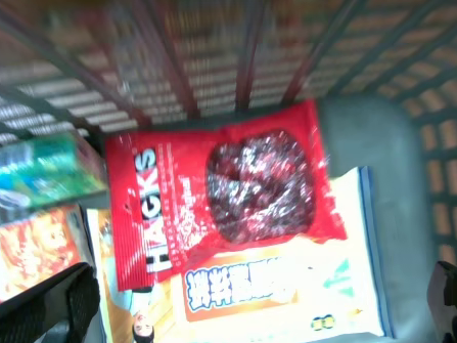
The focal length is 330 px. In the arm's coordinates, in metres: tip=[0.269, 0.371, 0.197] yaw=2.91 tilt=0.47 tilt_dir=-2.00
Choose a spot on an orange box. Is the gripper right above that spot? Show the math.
Orange box: pixel (24, 255)
Spot straight below the gripper: (240, 208)
Offset right in the image: about -0.151 m
Offset up in the image: about -0.030 m
Image right, in the arm's axes = (cos(yaw), sin(yaw)) = (cos(2.91), sin(2.91)) = (-0.973, 0.230)
Image up, in the arm's axes = (-sin(yaw), cos(yaw)) = (-0.230, -0.973)
Move = offset right * image right + offset up * image up = -0.151 * (-0.973, 0.230) + (-0.030) * (-0.230, -0.973) = (0.154, -0.006) m
Target = tip + move = (0.269, 0.371) + (0.154, -0.006) = (0.423, 0.365) m
Distance to move = sqrt(0.154^2 + (-0.006)^2) = 0.154 m
Lined up (within 0.02 m)? 0.154 >= 0.02, so no
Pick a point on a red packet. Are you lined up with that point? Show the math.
Red packet: pixel (216, 198)
Spot straight below the gripper: (240, 208)
Offset right in the image: about -0.018 m
Offset up in the image: about 0.008 m
Image right, in the arm's axes = (cos(yaw), sin(yaw)) = (cos(2.91), sin(2.91)) = (-0.973, 0.230)
Image up, in the arm's axes = (-sin(yaw), cos(yaw)) = (-0.230, -0.973)
Move = offset right * image right + offset up * image up = -0.018 * (-0.973, 0.230) + 0.008 * (-0.230, -0.973) = (0.016, -0.012) m
Target = tip + move = (0.269, 0.371) + (0.016, -0.012) = (0.285, 0.359) m
Distance to move = sqrt(0.016^2 + (-0.012)^2) = 0.02000 m
Lined up (within 0.02 m)? 0.02000 >= 0.02, so no
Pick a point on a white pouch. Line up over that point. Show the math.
White pouch: pixel (346, 274)
Spot straight below the gripper: (240, 208)
Offset right in the image: about 0.086 m
Offset up in the image: about -0.056 m
Image right, in the arm's axes = (cos(yaw), sin(yaw)) = (cos(2.91), sin(2.91)) = (-0.973, 0.230)
Image up, in the arm's axes = (-sin(yaw), cos(yaw)) = (-0.230, -0.973)
Move = offset right * image right + offset up * image up = 0.086 * (-0.973, 0.230) + (-0.056) * (-0.230, -0.973) = (-0.071, 0.074) m
Target = tip + move = (0.269, 0.371) + (-0.071, 0.074) = (0.198, 0.445) m
Distance to move = sqrt((-0.071)^2 + 0.074^2) = 0.103 m
Lined up before moving (within 0.02 m)? 0.103 >= 0.02, so no
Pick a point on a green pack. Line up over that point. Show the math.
Green pack: pixel (28, 173)
Spot straight below the gripper: (240, 208)
Offset right in the image: about -0.136 m
Offset up in the image: about 0.027 m
Image right, in the arm's axes = (cos(yaw), sin(yaw)) = (cos(2.91), sin(2.91)) = (-0.973, 0.230)
Image up, in the arm's axes = (-sin(yaw), cos(yaw)) = (-0.230, -0.973)
Move = offset right * image right + offset up * image up = -0.136 * (-0.973, 0.230) + 0.027 * (-0.230, -0.973) = (0.126, -0.058) m
Target = tip + move = (0.269, 0.371) + (0.126, -0.058) = (0.395, 0.313) m
Distance to move = sqrt(0.126^2 + (-0.058)^2) = 0.139 m
Lined up before moving (within 0.02 m)? 0.139 >= 0.02, so no
